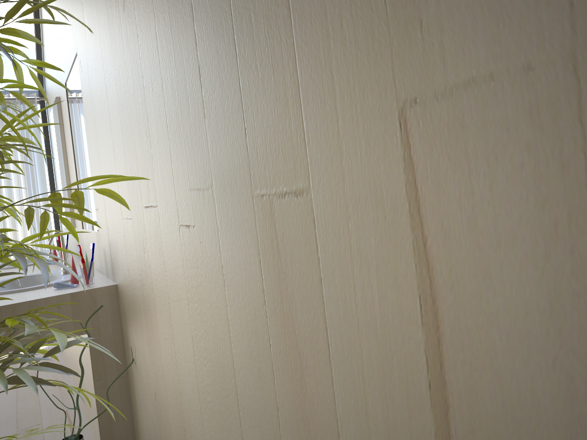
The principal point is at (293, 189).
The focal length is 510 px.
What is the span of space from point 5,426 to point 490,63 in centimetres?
315

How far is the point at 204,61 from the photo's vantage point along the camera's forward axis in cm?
95

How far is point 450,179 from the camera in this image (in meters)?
0.45

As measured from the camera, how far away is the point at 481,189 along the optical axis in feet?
1.39

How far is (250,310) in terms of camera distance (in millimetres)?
886

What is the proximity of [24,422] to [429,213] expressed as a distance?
2.99m

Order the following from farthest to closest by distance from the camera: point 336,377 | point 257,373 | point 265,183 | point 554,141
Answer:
point 257,373, point 265,183, point 336,377, point 554,141

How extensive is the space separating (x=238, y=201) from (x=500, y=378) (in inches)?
21.4

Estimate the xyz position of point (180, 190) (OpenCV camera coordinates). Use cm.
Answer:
(-26, 0, 118)

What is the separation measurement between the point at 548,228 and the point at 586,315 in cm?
6

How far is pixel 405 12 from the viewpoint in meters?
0.48

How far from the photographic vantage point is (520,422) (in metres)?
0.41

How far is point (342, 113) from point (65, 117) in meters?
3.01

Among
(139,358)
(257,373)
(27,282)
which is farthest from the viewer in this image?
(27,282)

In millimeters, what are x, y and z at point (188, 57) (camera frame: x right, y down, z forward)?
(-213, -269, 1028)

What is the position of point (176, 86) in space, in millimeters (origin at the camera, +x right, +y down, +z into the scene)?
(-256, -226, 1115)

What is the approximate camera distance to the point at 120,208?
1.86 m

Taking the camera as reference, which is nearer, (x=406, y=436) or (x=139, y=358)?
(x=406, y=436)

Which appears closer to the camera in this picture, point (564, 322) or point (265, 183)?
point (564, 322)

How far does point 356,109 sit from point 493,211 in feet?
0.67

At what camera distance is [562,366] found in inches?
14.8

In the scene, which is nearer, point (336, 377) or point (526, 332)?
point (526, 332)

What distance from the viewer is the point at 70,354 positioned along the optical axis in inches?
121
